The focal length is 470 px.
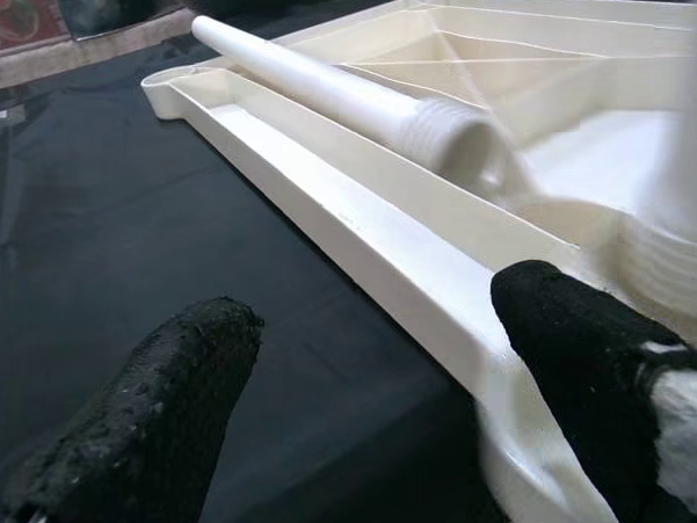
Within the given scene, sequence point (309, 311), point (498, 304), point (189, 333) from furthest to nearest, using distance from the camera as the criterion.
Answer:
point (309, 311), point (498, 304), point (189, 333)

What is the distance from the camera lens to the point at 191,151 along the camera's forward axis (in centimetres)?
38.2

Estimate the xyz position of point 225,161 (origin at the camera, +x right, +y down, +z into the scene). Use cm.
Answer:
(-9.1, -7.4, 35.3)

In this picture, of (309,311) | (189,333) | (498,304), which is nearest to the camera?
(189,333)

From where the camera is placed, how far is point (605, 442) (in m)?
0.067

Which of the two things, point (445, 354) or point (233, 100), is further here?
point (233, 100)

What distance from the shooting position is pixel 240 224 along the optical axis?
0.282 m

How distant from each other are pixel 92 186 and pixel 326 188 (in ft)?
0.684

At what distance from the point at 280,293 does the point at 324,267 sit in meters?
0.025

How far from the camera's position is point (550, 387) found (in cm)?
8.2

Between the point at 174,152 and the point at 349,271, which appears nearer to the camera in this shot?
the point at 349,271

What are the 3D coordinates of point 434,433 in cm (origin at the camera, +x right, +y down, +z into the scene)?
(2.9, 5.7, 15.8)

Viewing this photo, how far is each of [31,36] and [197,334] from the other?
1.226 m

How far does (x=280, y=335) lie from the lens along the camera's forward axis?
8.00 inches

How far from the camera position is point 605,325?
6.8 cm

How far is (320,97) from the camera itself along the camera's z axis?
29.9 centimetres

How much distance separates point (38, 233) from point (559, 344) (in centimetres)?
34.9

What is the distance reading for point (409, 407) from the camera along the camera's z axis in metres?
0.163

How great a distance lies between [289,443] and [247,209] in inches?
6.56

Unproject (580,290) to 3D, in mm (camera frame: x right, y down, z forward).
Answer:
(39, 5, 79)

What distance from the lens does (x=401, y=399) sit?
0.166m

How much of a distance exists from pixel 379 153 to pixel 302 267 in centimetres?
7.1

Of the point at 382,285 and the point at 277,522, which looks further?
the point at 382,285
